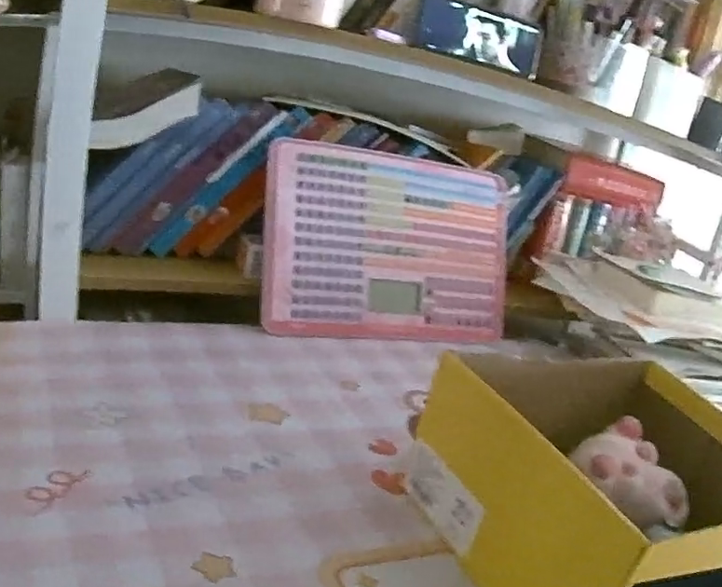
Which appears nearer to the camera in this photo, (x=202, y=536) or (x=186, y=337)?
(x=202, y=536)

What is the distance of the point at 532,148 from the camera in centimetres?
107.5

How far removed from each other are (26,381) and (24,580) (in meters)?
0.241

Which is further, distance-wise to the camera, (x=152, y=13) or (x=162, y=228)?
(x=162, y=228)

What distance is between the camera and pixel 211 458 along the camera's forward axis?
0.503m

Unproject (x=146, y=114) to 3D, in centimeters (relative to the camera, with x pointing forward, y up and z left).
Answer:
(67.7, 19.1, 21.3)

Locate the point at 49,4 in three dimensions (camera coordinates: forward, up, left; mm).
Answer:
(619, 311, 304)

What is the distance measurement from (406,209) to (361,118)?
12.2cm

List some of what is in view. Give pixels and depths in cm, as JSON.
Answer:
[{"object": "pink keyboard toy", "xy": [382, 240], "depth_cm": 80.6}, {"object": "plush paw", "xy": [629, 470], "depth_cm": 50.3}, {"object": "pink checked tablecloth", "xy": [104, 493], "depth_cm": 43.5}, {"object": "yellow cardboard box", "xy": [551, 531], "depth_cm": 37.6}]

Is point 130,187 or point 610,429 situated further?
point 130,187

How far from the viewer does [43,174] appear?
0.622 metres

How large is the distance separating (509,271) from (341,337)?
1.126 ft

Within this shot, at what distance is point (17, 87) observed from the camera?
814 mm

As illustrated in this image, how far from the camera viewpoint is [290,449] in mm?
539

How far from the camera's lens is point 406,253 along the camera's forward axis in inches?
32.25

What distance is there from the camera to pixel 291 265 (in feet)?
2.468

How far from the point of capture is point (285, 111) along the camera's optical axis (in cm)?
78.5

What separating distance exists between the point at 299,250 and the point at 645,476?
1.407ft
